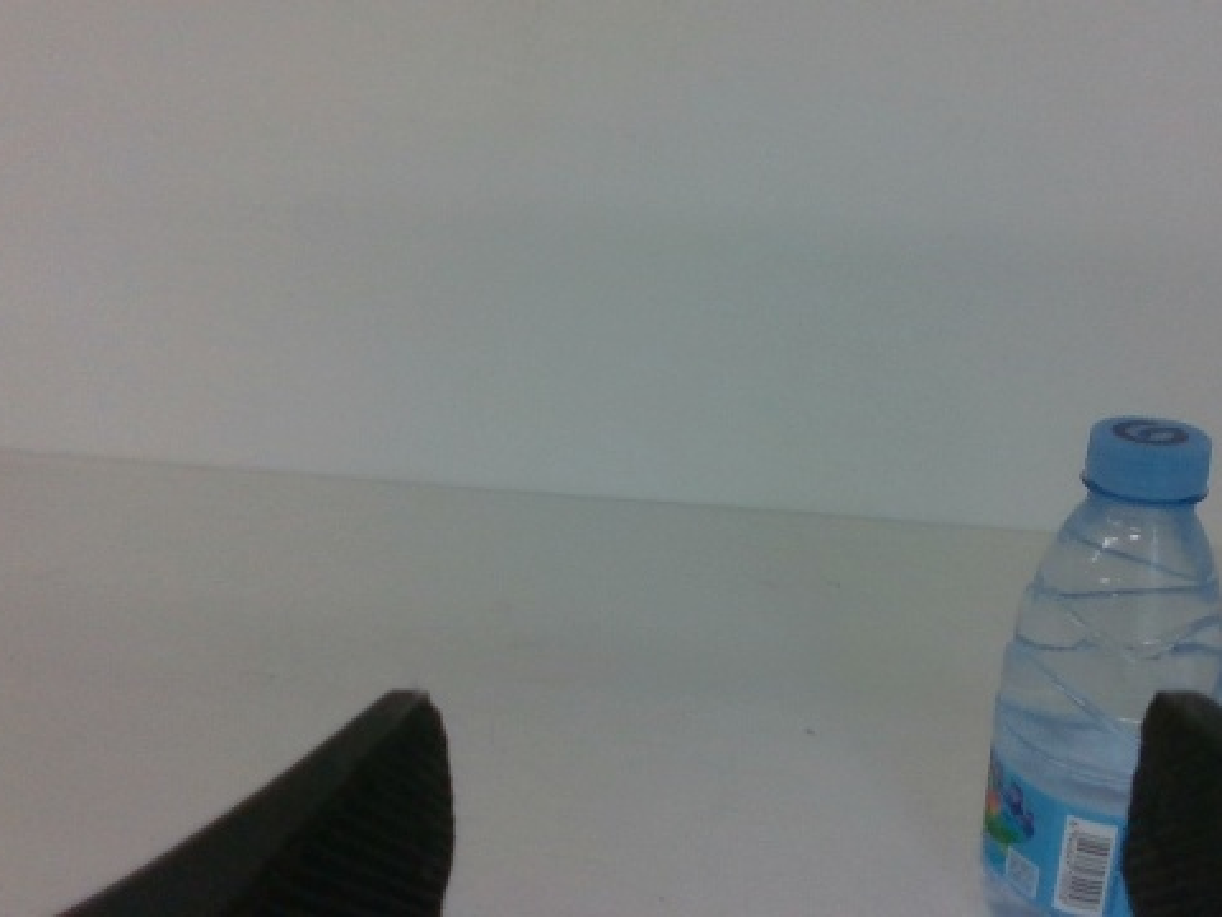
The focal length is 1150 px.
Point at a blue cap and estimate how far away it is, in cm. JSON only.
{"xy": [1149, 459], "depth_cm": 30.3}
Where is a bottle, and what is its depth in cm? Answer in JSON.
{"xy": [1121, 622], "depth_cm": 31.2}
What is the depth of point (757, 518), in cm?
65.5
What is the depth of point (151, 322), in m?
0.681
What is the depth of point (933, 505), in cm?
66.0
